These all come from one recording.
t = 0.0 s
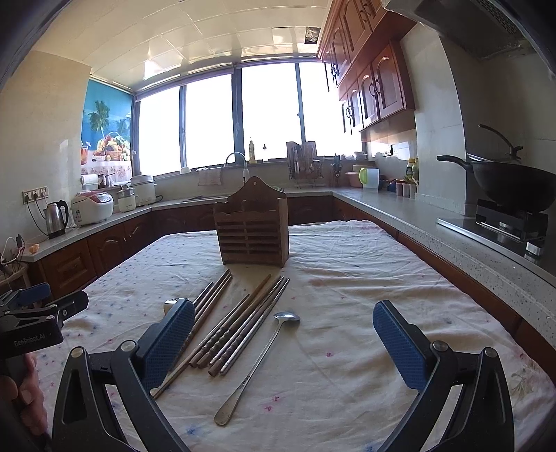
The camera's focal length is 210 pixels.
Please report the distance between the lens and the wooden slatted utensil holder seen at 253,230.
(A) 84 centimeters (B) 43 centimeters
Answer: B
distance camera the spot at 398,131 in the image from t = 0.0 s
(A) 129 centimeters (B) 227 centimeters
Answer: A
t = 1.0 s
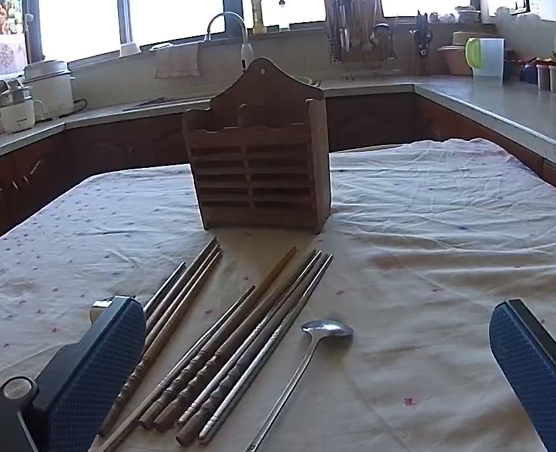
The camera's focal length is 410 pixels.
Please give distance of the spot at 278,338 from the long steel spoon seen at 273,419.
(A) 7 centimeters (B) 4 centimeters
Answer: A
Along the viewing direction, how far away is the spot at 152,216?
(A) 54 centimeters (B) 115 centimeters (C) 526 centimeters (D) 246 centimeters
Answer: A
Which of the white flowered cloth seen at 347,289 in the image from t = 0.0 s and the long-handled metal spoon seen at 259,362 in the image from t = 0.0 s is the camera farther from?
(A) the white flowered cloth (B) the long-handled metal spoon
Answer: A
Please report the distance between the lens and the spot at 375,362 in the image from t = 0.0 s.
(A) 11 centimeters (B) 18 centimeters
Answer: B
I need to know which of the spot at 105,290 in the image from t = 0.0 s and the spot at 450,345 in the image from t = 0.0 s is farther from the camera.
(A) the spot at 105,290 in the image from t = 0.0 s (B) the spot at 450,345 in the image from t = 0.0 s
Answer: A
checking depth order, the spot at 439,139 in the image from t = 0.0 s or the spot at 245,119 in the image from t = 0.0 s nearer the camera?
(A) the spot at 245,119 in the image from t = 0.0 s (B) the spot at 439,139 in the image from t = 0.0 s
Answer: B
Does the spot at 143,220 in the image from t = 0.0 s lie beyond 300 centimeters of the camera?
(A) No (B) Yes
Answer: A
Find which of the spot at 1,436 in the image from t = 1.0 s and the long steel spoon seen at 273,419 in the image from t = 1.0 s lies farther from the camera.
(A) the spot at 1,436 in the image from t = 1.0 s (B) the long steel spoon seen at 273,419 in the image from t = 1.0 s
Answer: B
